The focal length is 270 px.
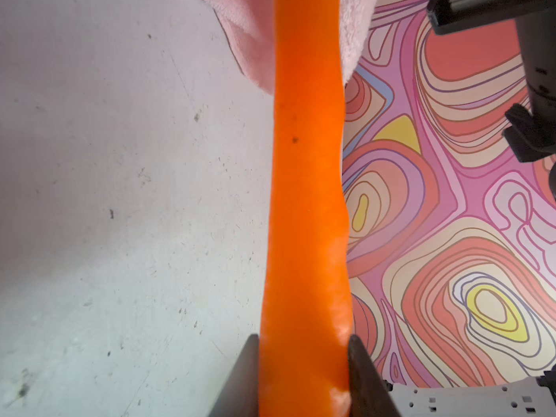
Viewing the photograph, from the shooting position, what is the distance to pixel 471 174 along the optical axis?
1.841 feet

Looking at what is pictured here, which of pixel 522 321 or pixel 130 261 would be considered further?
pixel 522 321

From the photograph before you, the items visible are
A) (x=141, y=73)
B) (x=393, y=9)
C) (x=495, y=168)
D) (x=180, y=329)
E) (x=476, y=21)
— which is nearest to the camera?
(x=476, y=21)

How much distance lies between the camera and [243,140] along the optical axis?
226 mm

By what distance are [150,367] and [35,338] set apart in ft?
0.211

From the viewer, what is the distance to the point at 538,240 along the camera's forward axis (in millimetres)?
526

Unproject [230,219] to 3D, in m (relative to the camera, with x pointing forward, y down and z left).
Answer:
(0.216, 0.007, 0.037)

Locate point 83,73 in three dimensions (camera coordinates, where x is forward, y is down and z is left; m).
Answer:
(0.113, -0.052, 0.079)

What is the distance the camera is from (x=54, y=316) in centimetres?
11.2

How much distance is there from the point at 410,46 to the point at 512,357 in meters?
0.711

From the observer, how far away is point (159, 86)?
5.76 inches

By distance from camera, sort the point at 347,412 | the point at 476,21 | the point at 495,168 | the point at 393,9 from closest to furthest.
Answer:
the point at 347,412, the point at 476,21, the point at 495,168, the point at 393,9

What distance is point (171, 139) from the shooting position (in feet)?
0.514

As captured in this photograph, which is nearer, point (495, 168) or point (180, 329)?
point (180, 329)

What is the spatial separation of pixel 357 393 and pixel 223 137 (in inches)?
6.88

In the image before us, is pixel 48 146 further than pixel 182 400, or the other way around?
pixel 182 400

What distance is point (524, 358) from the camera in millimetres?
567

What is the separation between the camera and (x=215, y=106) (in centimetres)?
19.0

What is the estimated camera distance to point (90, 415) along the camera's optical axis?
0.423 feet

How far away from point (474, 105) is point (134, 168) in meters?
0.675

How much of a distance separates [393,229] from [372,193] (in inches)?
3.90

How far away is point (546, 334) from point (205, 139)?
792 mm

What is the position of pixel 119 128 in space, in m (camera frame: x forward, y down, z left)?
(0.129, -0.035, 0.073)
